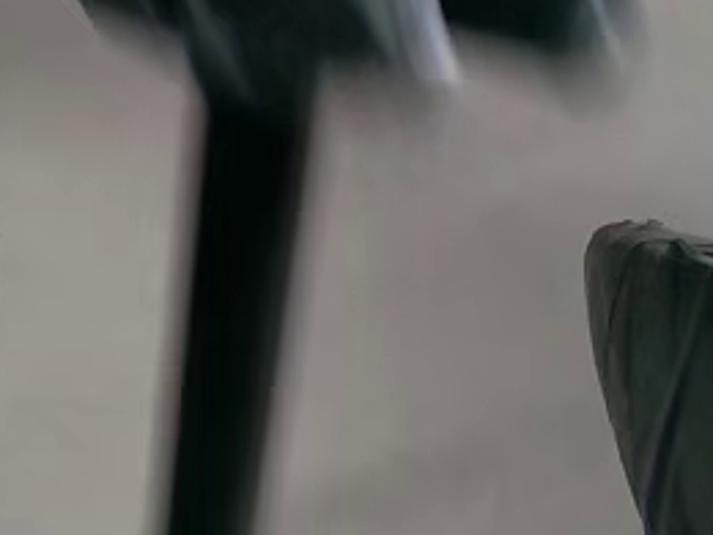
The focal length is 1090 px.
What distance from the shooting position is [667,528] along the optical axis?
91mm

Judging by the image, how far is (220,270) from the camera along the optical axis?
0.09 meters

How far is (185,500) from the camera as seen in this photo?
9.6cm

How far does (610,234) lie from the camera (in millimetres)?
105

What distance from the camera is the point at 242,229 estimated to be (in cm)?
8.2
